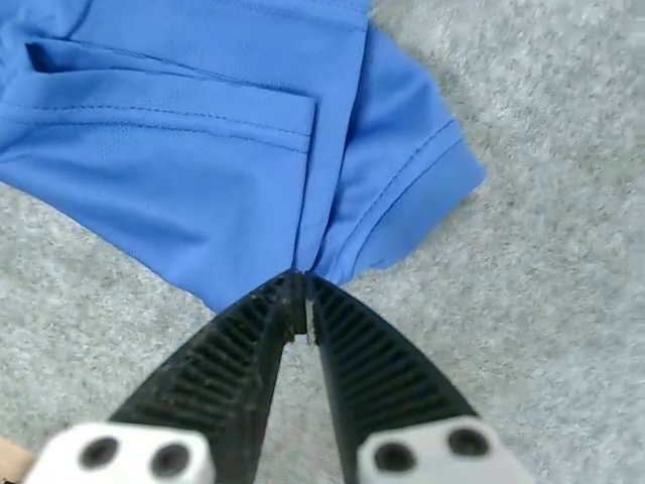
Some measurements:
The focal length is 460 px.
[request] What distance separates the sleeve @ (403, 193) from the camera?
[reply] 18.2 centimeters
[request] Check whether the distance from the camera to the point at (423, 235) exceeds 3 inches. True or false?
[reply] true
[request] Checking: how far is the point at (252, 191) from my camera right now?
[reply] 18.3 centimeters
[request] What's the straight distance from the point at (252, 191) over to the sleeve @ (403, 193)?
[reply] 6.1 centimeters
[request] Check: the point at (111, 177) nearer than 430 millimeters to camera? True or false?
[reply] true
